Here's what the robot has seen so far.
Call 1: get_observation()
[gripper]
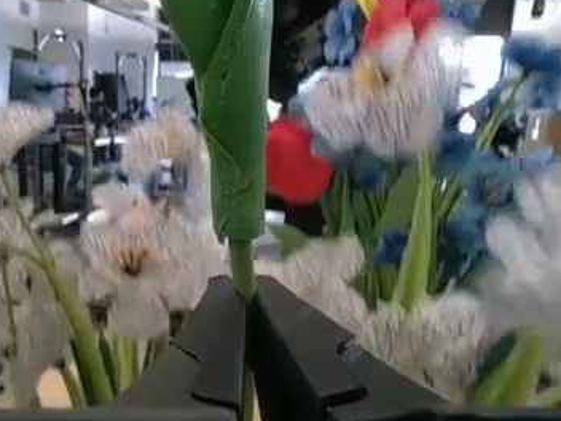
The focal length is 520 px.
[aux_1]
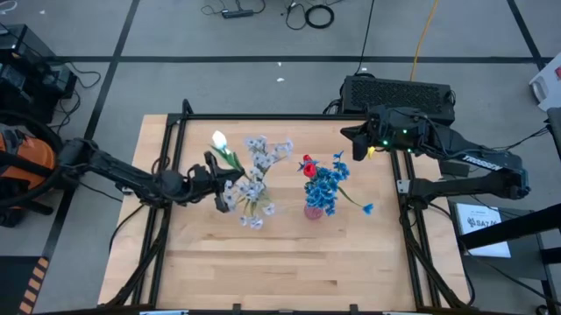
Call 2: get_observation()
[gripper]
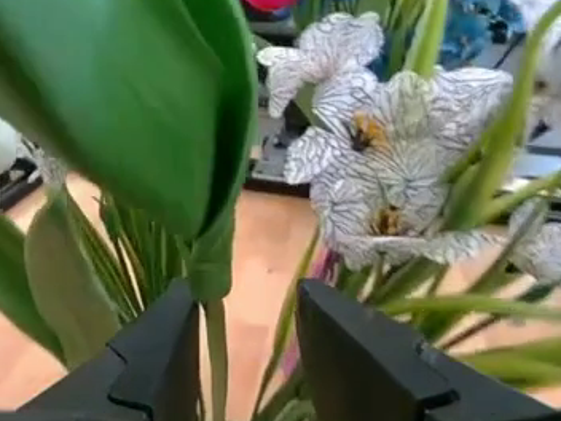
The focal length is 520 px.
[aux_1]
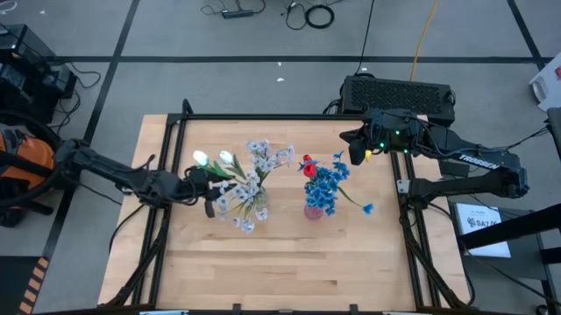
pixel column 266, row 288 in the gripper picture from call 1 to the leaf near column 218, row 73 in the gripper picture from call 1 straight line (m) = 0.040
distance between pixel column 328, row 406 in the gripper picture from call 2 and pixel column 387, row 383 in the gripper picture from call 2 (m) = 0.024
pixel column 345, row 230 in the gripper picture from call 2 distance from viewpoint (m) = 0.131
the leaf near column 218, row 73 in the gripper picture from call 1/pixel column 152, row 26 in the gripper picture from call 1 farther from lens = pixel column 152, row 26 in the gripper picture from call 1
